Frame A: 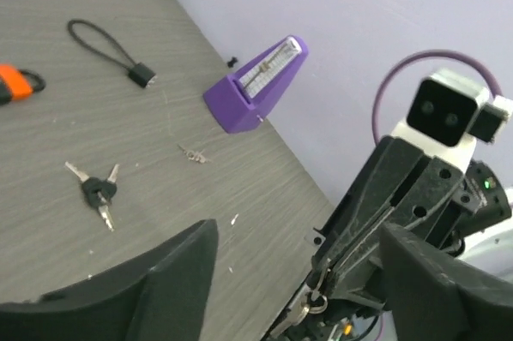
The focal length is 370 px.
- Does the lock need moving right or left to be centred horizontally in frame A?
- Right.
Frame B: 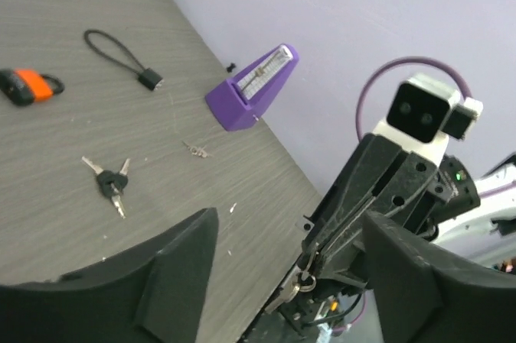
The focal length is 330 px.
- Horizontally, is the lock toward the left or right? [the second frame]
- Left.
